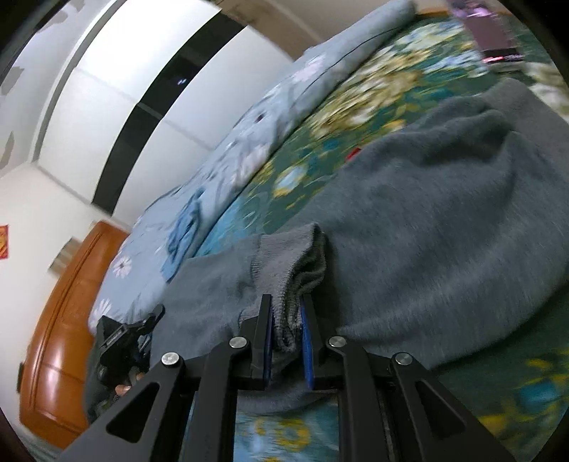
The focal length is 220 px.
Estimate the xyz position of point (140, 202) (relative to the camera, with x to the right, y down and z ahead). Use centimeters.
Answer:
(-130.8, -38.9, 165.6)

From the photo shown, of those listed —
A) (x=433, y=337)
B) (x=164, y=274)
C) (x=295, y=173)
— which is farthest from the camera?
(x=164, y=274)

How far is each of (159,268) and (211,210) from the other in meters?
0.340

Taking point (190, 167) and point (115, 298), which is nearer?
point (115, 298)

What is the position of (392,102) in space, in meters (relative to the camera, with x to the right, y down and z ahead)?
(0.151, -0.199, 0.231)

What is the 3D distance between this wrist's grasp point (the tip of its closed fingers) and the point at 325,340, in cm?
5.4

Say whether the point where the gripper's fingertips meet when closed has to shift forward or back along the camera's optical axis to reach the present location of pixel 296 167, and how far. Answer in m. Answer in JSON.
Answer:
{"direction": "forward", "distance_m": 0.223}

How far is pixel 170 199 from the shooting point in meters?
1.373

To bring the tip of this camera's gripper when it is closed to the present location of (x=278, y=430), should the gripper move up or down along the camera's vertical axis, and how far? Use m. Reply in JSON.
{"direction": "down", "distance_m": 0.133}

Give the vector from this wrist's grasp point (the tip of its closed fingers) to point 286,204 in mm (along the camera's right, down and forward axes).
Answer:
(2, -96, 189)

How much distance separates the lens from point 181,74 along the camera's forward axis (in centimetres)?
116.3

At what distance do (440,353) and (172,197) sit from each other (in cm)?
162.6

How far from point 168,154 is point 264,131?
1.474 meters

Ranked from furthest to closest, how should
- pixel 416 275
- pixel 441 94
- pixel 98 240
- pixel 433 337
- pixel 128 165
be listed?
pixel 128 165, pixel 98 240, pixel 441 94, pixel 416 275, pixel 433 337

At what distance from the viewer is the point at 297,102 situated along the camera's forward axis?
420mm

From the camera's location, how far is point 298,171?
341 mm

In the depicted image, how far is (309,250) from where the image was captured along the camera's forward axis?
5.17 inches

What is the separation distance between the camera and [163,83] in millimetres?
1157

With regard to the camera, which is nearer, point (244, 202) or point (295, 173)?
point (295, 173)

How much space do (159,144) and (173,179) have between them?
0.344 m

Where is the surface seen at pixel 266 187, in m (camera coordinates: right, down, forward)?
(-0.034, -0.112, 0.412)

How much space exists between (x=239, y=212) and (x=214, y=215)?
0.385 feet

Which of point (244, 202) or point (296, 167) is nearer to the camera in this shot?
point (296, 167)

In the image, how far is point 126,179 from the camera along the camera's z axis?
1.498 m

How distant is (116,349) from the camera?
22.1 centimetres

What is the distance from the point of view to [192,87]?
4.132 ft

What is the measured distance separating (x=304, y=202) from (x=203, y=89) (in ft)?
5.466
